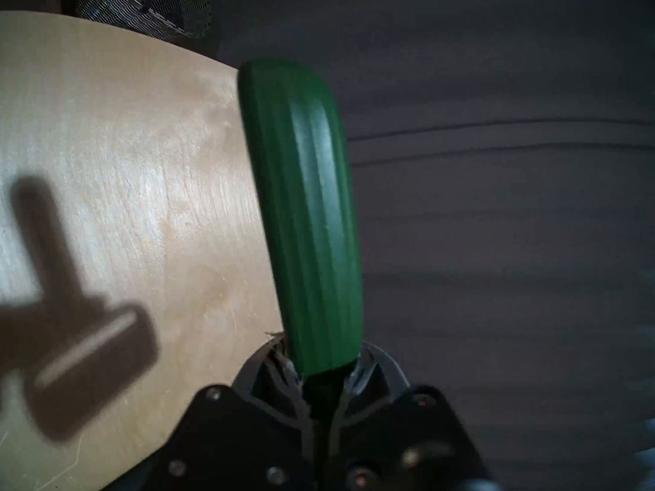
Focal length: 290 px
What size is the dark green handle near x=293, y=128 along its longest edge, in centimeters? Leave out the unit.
8.9
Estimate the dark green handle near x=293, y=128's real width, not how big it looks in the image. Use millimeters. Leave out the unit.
24
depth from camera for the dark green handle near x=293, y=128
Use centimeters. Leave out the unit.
6.8
